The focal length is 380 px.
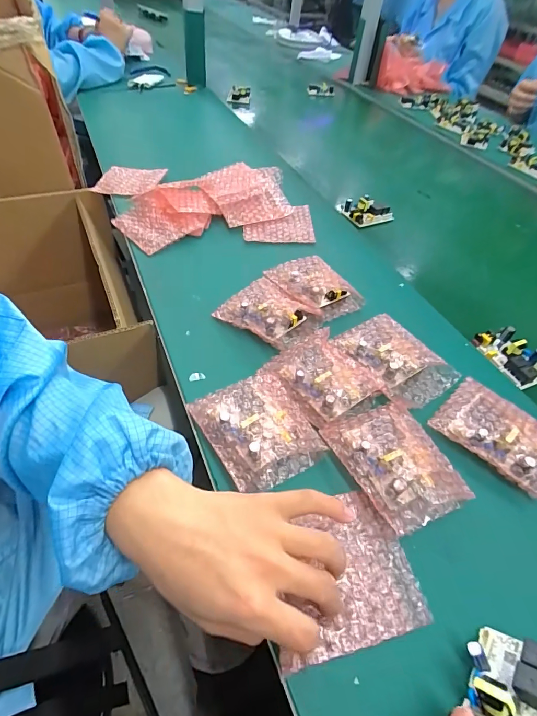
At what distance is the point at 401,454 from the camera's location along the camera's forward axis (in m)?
0.327

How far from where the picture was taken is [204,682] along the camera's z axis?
0.606m

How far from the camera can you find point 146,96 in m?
1.098

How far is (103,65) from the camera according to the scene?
1.118 meters

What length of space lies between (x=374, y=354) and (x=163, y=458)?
255 millimetres

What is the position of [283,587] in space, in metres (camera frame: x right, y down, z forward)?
(0.009, 0.139, 0.227)

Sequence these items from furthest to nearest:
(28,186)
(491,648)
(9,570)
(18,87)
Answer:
(28,186)
(18,87)
(9,570)
(491,648)

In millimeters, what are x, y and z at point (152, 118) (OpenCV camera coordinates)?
(-341, -706, 1107)

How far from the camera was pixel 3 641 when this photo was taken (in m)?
0.353

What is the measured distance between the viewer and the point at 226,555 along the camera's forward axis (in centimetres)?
22.7

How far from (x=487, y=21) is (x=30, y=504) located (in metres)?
2.038

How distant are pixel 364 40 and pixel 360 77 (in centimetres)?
11.5

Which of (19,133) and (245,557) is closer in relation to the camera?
(245,557)

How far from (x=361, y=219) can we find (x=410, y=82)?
102.4 cm

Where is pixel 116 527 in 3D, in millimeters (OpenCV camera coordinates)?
(-99, 111, 246)

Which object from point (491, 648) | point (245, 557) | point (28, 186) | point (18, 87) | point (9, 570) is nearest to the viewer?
point (245, 557)

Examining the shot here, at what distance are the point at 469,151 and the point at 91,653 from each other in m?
1.200

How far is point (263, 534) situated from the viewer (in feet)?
0.777

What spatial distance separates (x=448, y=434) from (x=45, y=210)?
754mm

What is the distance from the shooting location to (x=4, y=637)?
0.355 m

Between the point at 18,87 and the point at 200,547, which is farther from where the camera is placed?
the point at 18,87

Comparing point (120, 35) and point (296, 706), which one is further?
point (120, 35)

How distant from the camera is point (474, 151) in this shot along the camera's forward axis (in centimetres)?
94.6
